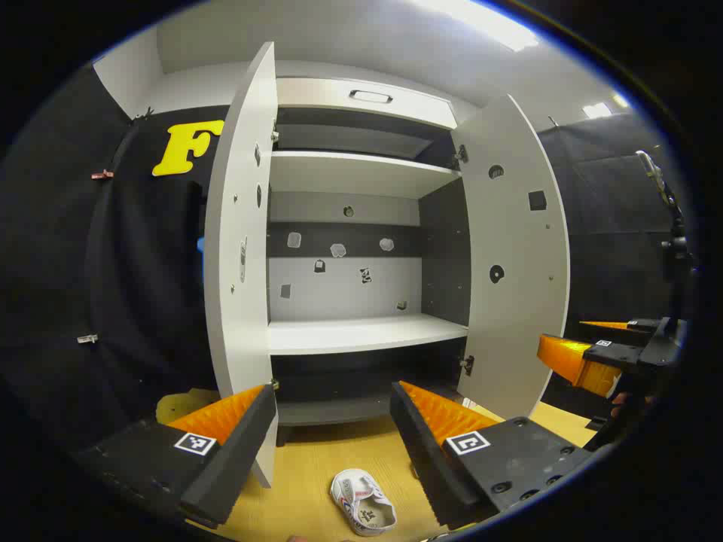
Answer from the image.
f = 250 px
Question: Depth of the surface at (293, 397) from the viewer (millimeters)?
Answer: 503

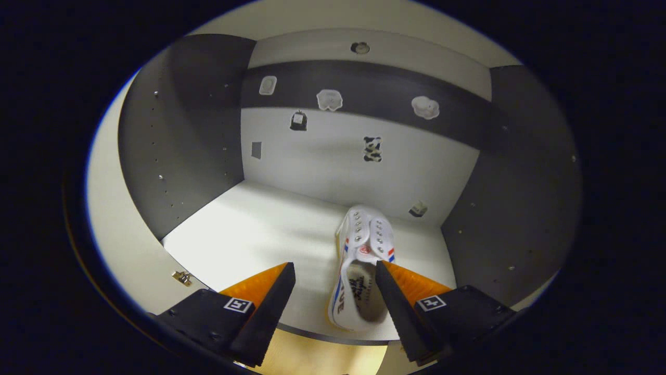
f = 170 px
Question: Depth of the surface at (318, 279) from the viewer (millimeters)?
Answer: 186

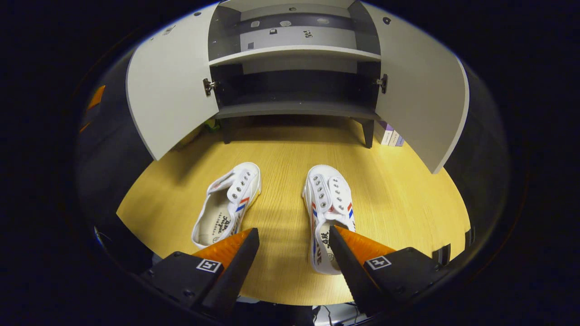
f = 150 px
Question: Depth of the surface at (403, 122) from the viewer (millimeters)?
Answer: 201

